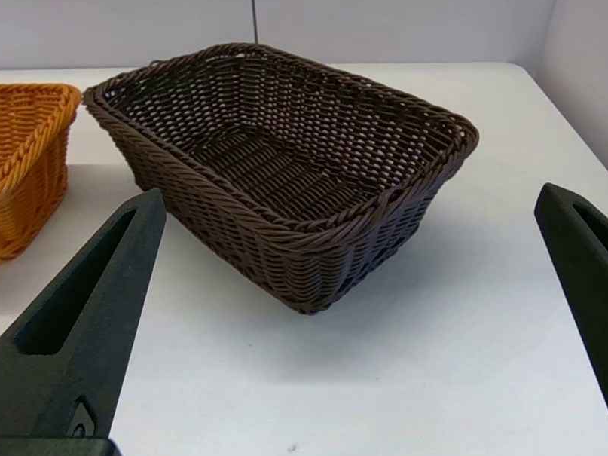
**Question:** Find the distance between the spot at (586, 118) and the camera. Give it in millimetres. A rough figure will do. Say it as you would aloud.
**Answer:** six hundred fifty-seven millimetres

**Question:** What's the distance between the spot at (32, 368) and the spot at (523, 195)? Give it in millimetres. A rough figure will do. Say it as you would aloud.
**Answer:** five hundred forty-eight millimetres

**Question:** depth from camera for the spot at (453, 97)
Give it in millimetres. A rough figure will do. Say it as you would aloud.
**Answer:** seven hundred eleven millimetres

